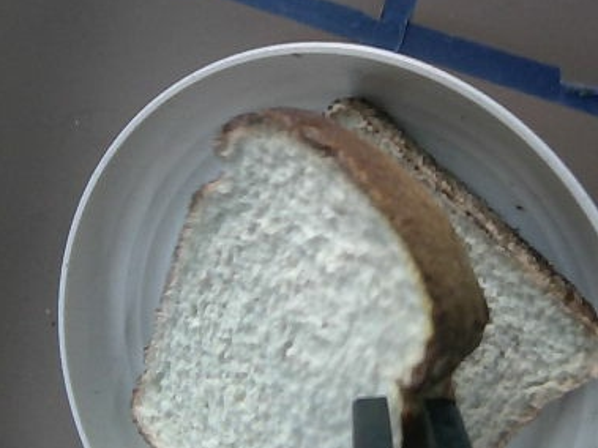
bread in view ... Yes
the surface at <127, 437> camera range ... 28.4 centimeters
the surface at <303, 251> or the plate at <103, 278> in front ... The surface at <303, 251>
